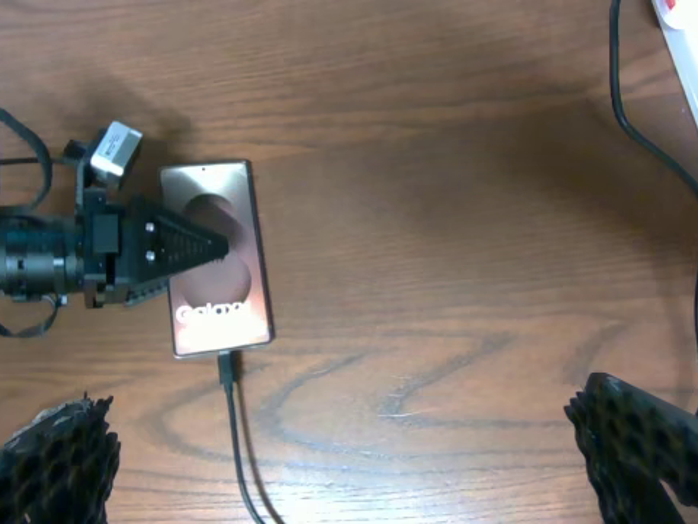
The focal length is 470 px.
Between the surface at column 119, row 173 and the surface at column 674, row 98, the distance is 44.1 centimetres.
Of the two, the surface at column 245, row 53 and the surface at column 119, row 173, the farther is the surface at column 245, row 53.
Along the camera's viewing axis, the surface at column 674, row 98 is 39.3 centimetres out.
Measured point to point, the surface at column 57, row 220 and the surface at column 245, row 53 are 24.7 centimetres apart.
